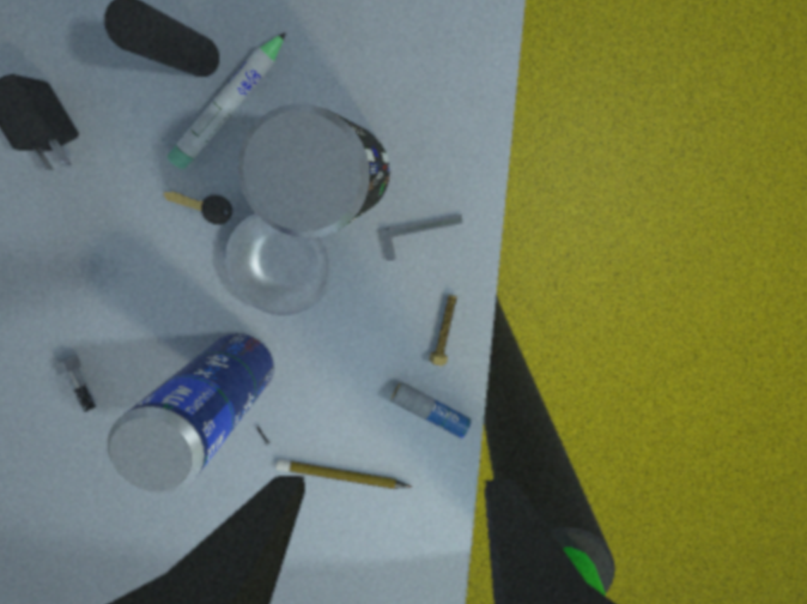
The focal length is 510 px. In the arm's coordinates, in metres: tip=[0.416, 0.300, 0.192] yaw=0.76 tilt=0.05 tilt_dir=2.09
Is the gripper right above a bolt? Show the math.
Bolt: pixel (440, 354)
Where the gripper would land: (425, 258)
Gap right in the picture ≈ 0.012 m
Gap up in the picture ≈ -0.074 m
Picture right, in the arm's axes = (cos(yaw), sin(yaw)) = (cos(0.76), sin(0.76)) = (0.725, 0.689)
Picture up, in the arm's axes = (-sin(yaw), cos(yaw)) = (-0.689, 0.725)
Move = gap right · picture right + gap up · picture up = 0.012 · (0.725, 0.689) + (-0.074) · (-0.689, 0.725) = (0.060, -0.045) m
Target = tip + move = (0.416, 0.300) + (0.060, -0.045) = (0.476, 0.255) m
Distance to move = √(0.060² + (-0.045)²) = 0.075 m
Lined up (within 0.02 m)? 0.075 ≥ 0.02, so no
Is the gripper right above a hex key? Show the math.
Hex key: pixel (414, 229)
Where the gripper would land: (425, 258)
Gap right in the picture ≈ -0.008 m
Gap up in the picture ≈ 0.022 m
Picture right, in the arm's axes = (cos(yaw), sin(yaw)) = (cos(0.76), sin(0.76)) = (0.725, 0.689)
Picture up, in the arm's axes = (-sin(yaw), cos(yaw)) = (-0.689, 0.725)
Move = gap right · picture right + gap up · picture up = -0.008 · (0.725, 0.689) + 0.022 · (-0.689, 0.725) = (-0.021, 0.010) m
Target = tip + move = (0.416, 0.300) + (-0.021, 0.010) = (0.395, 0.310) m
Distance to move = √((-0.021)² + 0.010²) = 0.023 m
Lined up (within 0.02 m)? 0.023 ≥ 0.02, so no
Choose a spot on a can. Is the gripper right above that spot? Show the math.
Can: pixel (311, 170)
Where the gripper would land: (425, 258)
Gap right in the picture ≈ -0.054 m
Gap up in the picture ≈ 0.065 m
Picture right, in the arm's axes = (cos(yaw), sin(yaw)) = (cos(0.76), sin(0.76)) = (0.725, 0.689)
Picture up, in the arm's axes = (-sin(yaw), cos(yaw)) = (-0.689, 0.725)
Move = gap right · picture right + gap up · picture up = -0.054 · (0.725, 0.689) + 0.065 · (-0.689, 0.725) = (-0.084, 0.010) m
Target = tip + move = (0.416, 0.300) + (-0.084, 0.010) = (0.332, 0.310) m
Distance to move = √((-0.084)² + 0.010²) = 0.085 m
Lined up (within 0.02 m)? 0.085 ≥ 0.02, so no
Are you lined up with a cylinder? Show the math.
Cylinder: pixel (160, 36)
Where the gripper would land: (425, 258)
Gap right in the picture ≈ -0.143 m
Gap up in the picture ≈ 0.135 m
Picture right, in the arm's axes = (cos(yaw), sin(yaw)) = (cos(0.76), sin(0.76)) = (0.725, 0.689)
Picture up, in the arm's axes = (-sin(yaw), cos(yaw)) = (-0.689, 0.725)
Move = gap right · picture right + gap up · picture up = -0.143 · (0.725, 0.689) + 0.135 · (-0.689, 0.725) = (-0.197, -0.001) m
Target = tip + move = (0.416, 0.300) + (-0.197, -0.001) = (0.219, 0.299) m
Distance to move = √((-0.197)² + (-0.001)²) = 0.197 m
Lined up (within 0.02 m)? 0.197 ≥ 0.02, so no
